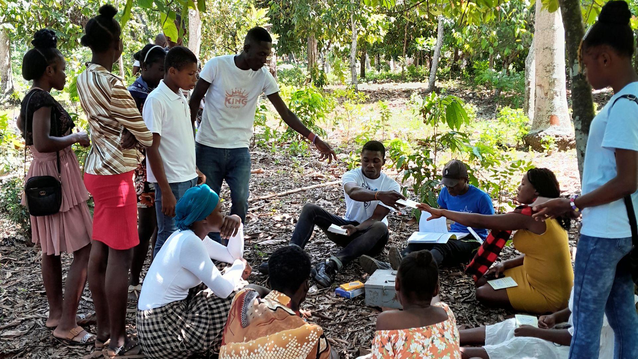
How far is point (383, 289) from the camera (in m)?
3.607
